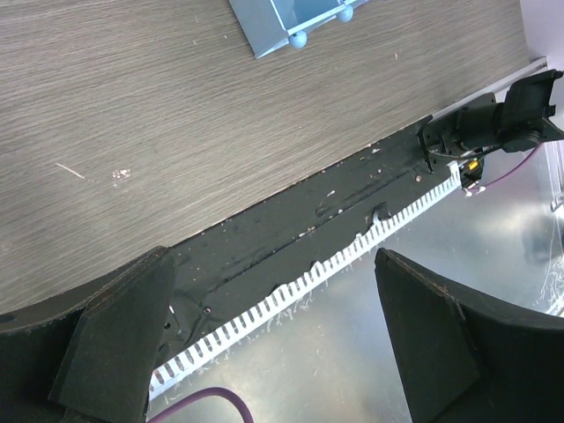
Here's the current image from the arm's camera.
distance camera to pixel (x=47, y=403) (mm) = 69
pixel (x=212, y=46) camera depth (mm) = 348
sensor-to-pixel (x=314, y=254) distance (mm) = 425
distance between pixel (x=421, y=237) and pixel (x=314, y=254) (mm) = 199
